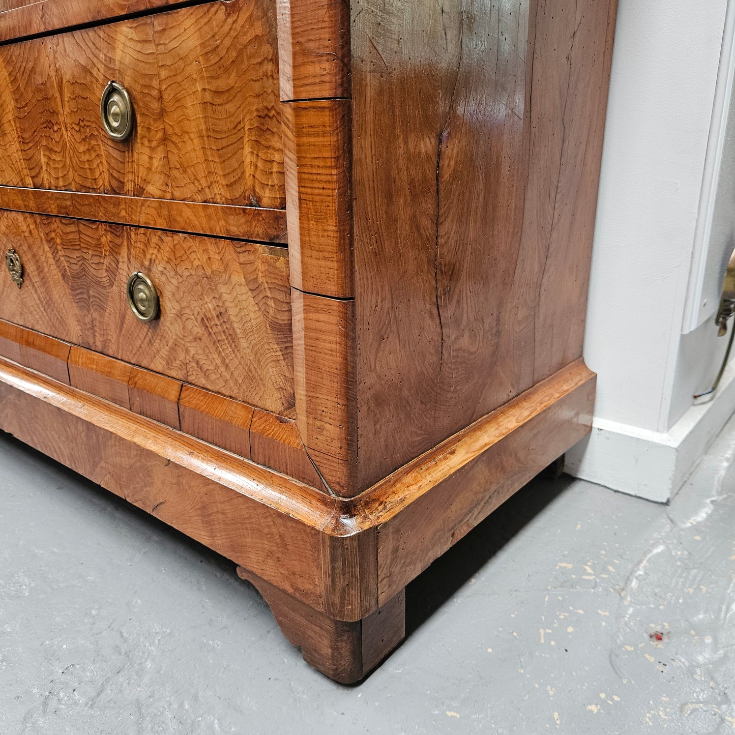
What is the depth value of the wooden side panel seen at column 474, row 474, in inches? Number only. 44.6
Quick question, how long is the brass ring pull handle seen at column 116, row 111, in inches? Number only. 2.5
